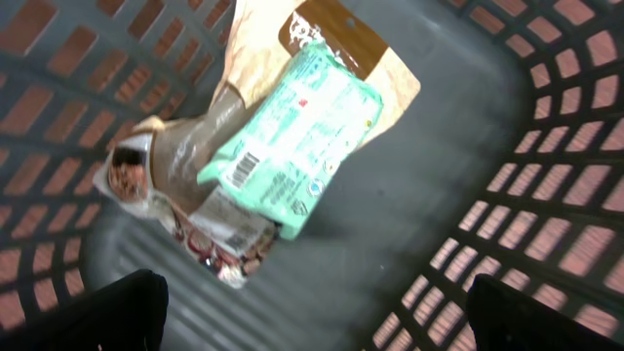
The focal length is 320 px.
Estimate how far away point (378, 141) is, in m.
0.26
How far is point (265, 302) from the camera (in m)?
0.26
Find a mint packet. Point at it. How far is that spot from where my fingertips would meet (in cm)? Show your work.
Where the fingertips would meet: at (309, 288), depth ≈ 9.5 cm
Mint packet: at (274, 166), depth ≈ 21.0 cm
Forward = object depth − fingertip depth = 21.0 − 9.5 = 11.5 cm
Right of the fingertips ≈ -2.5 cm
Down from the fingertips ≈ -4.0 cm
Distance = √(forward² + right² + down²) = √(11.5² + (-2.5)² + (-4.0)²) = 12.4 cm
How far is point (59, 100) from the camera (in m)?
0.16
